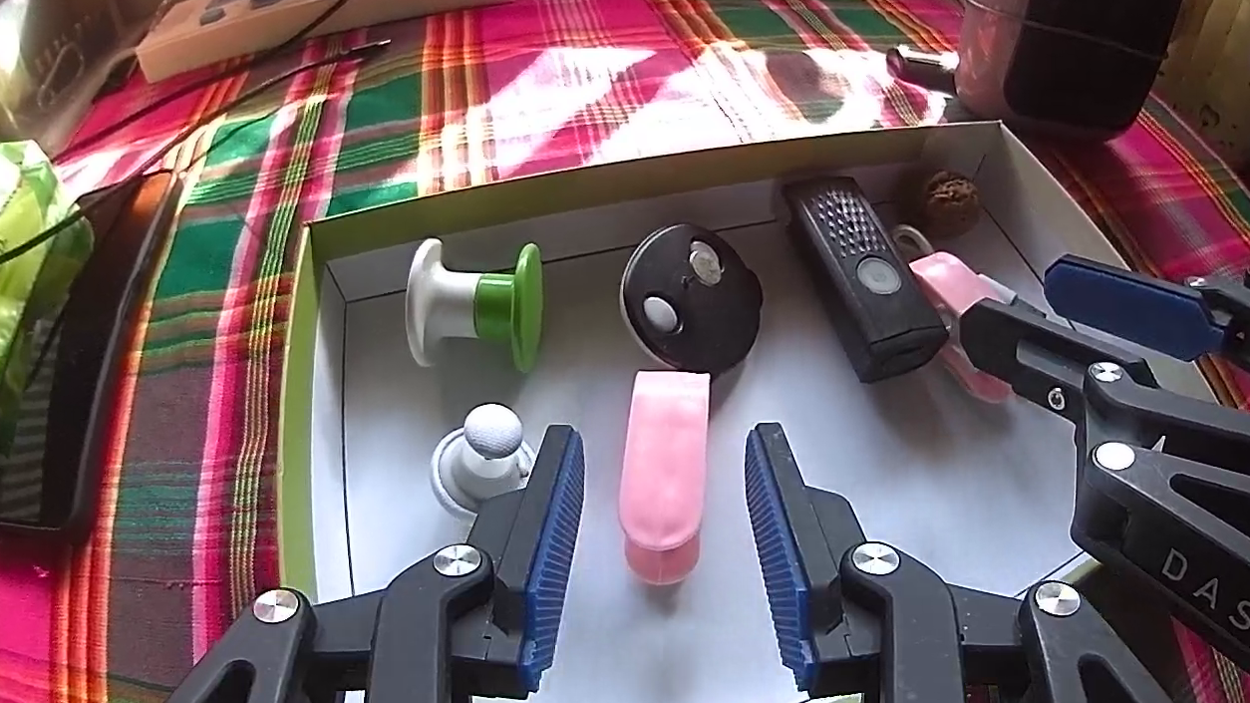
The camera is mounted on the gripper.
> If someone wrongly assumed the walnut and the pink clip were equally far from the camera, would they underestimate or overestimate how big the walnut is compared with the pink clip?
underestimate
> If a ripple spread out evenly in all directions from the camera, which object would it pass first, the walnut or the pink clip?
the pink clip
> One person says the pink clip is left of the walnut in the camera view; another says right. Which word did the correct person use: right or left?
left
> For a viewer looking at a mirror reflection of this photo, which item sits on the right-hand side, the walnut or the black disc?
the black disc
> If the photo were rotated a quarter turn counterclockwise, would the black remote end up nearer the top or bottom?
top
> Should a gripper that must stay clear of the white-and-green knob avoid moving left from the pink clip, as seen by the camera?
yes
